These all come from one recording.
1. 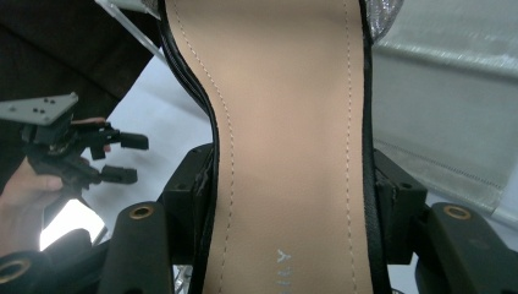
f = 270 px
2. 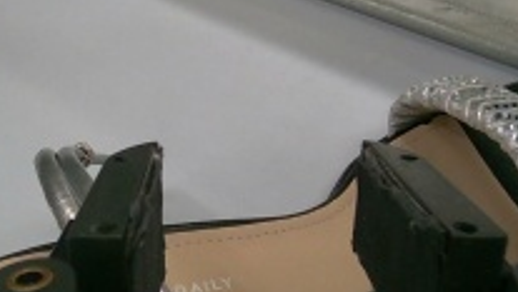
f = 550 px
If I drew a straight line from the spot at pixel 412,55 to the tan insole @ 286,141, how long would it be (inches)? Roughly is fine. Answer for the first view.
13in

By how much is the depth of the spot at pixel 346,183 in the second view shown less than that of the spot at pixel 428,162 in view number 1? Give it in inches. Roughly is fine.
3in

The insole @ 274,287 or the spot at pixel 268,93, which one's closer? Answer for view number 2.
The insole @ 274,287

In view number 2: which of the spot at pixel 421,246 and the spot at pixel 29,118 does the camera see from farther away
The spot at pixel 29,118

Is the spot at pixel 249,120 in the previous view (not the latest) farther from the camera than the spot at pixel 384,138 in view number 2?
No

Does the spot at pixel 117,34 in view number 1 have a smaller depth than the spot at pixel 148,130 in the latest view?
No

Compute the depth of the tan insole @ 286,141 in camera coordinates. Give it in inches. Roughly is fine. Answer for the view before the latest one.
3in

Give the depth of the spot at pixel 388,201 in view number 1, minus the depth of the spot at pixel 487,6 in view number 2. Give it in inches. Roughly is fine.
-9in

